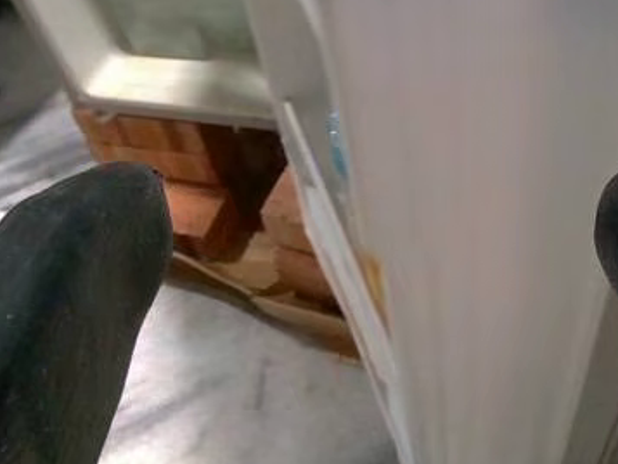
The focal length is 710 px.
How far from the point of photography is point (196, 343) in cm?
93.8

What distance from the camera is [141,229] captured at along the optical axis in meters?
0.094

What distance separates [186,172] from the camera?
99.2cm

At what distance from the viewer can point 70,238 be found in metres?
0.073

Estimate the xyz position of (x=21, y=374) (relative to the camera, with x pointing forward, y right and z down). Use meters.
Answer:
(0.063, -0.025, 0.012)

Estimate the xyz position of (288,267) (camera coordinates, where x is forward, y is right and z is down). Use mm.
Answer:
(865, -26, 42)

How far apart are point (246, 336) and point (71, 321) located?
868 mm

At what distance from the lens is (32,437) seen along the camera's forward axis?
6.6 cm

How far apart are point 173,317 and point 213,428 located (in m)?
0.167

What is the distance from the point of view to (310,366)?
891 millimetres

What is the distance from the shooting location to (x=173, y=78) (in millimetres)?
890

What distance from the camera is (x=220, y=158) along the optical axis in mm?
968

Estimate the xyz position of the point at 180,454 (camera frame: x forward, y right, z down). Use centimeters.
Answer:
(86.0, -15.0, 25.8)

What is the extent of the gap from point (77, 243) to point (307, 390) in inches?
32.42

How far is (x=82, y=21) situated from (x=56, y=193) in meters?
0.856

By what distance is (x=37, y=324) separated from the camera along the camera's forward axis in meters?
0.066
